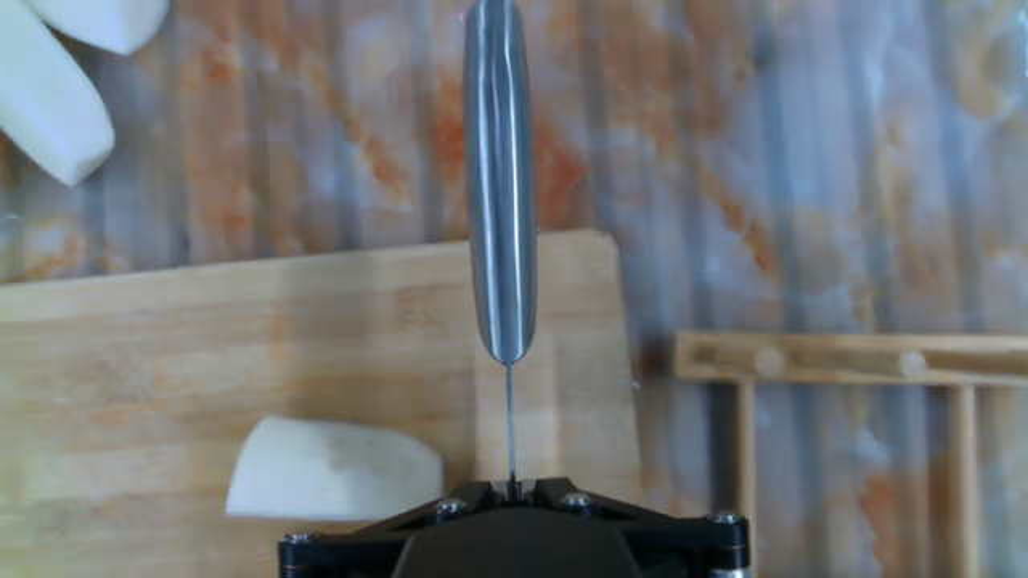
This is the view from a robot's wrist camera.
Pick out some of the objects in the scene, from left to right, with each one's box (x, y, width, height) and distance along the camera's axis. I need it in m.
wooden cutting board: [0, 231, 642, 345]; 0.322 m
white radish piece: [0, 0, 114, 186]; 0.325 m
white radish piece: [226, 417, 217, 105]; 0.287 m
wooden rack: [675, 332, 353, 246]; 0.313 m

